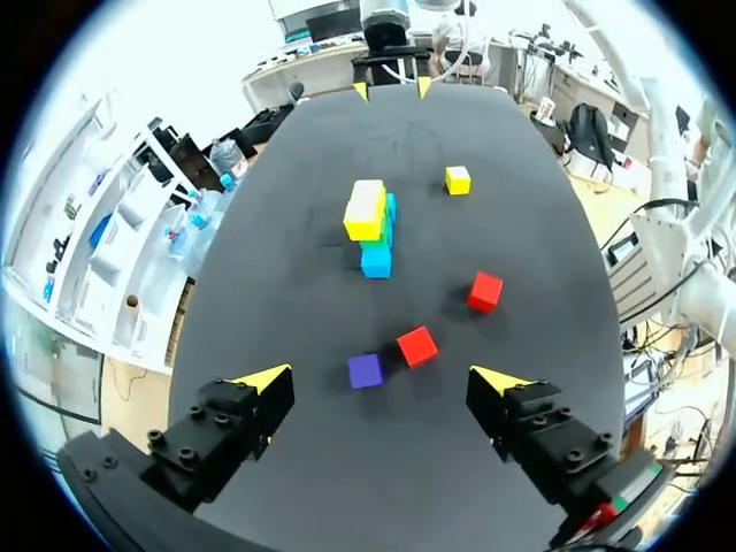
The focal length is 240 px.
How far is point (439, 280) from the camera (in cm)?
28.3
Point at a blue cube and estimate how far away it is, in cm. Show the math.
Position in the image: (376, 258)
Opposite edges: (361, 262), (391, 262)
Span in pixels = 391 - 361 = 30 px
Actual span ≈ 3.4 cm
Distance = focal length × actual span / span in pixels = 240 × 3.4 / 30 = 27.2 cm
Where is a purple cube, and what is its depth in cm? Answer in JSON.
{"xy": [363, 368], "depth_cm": 22.3}
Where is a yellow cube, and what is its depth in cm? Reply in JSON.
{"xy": [455, 175], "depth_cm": 31.5}
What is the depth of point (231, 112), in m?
1.731
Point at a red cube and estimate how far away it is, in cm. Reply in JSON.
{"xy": [487, 288], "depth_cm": 23.9}
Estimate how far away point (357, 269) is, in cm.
30.7
